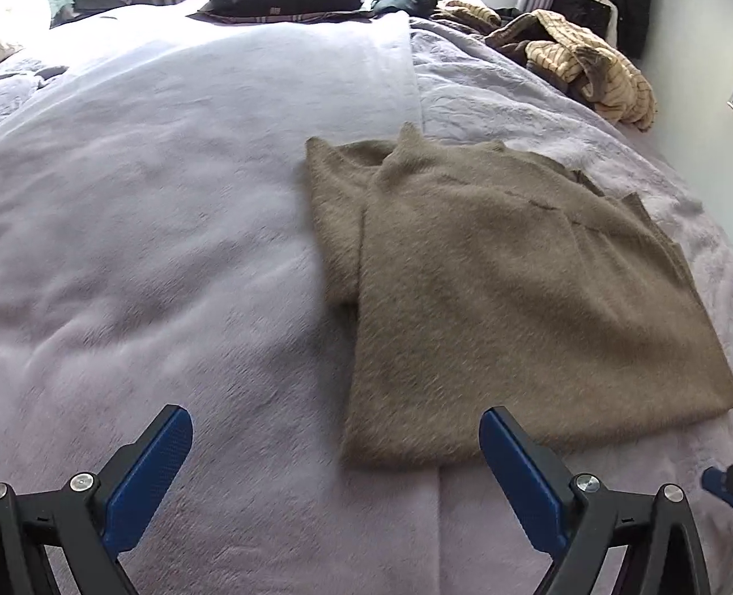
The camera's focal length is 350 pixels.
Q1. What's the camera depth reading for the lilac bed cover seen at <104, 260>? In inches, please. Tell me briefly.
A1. Close to 6.5 inches.

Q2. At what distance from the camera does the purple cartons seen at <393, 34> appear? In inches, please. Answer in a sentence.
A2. I can't tell, because I don't see any purple cartons.

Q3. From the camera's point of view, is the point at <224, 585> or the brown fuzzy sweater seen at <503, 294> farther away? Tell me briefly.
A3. The brown fuzzy sweater seen at <503, 294>, I'd say.

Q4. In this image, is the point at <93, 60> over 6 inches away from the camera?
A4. Yes.

